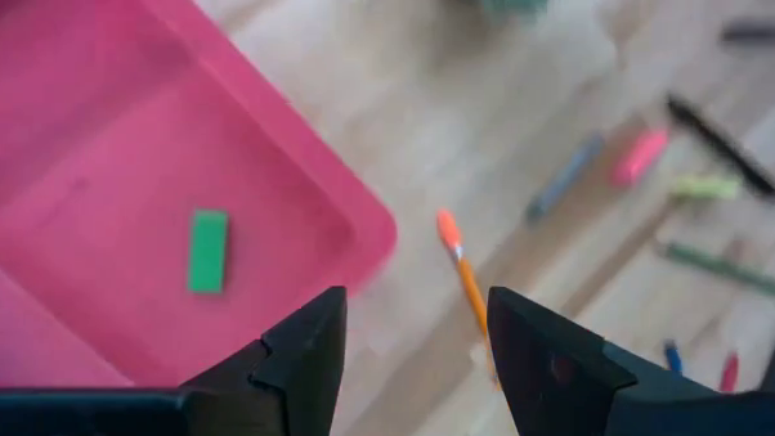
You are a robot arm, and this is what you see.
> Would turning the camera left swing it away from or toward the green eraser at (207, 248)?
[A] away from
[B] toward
[B] toward
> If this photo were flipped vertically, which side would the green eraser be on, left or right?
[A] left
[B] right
[A] left
